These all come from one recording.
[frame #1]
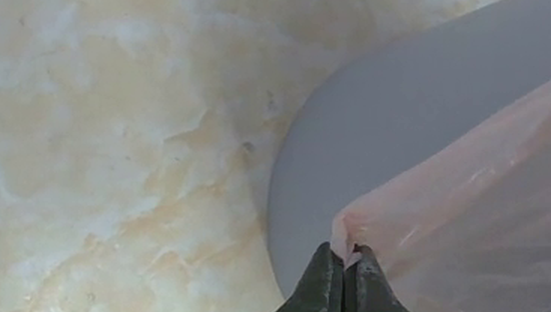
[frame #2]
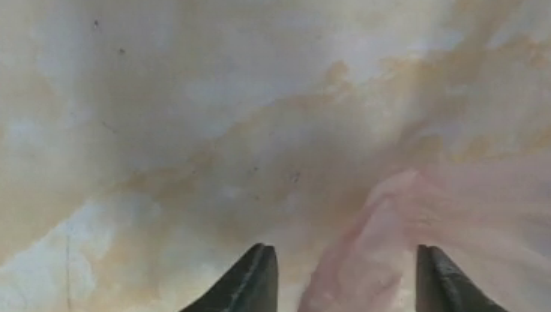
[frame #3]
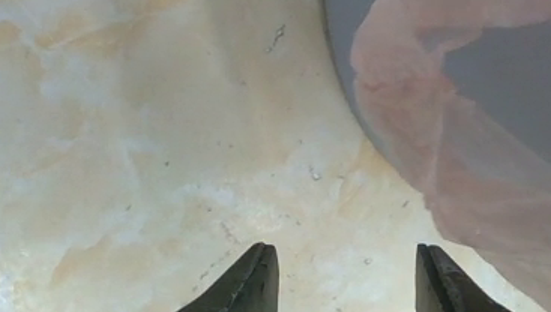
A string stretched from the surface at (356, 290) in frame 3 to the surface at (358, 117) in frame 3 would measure 0.07 m.
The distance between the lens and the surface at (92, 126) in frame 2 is 0.13 m.
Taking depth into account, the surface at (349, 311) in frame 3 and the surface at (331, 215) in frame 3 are 0.04 m apart.
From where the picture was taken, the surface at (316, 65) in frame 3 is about 0.23 m away.
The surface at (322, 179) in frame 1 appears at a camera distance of 0.29 m.
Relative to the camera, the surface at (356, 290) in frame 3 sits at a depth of 0.26 m.
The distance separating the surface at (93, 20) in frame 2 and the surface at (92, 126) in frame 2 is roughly 0.02 m.
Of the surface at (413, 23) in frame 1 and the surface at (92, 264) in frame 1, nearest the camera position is the surface at (92, 264) in frame 1.
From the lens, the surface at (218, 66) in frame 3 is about 0.22 m away.
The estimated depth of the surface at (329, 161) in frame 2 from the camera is 0.16 m.
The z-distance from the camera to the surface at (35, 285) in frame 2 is 0.14 m.
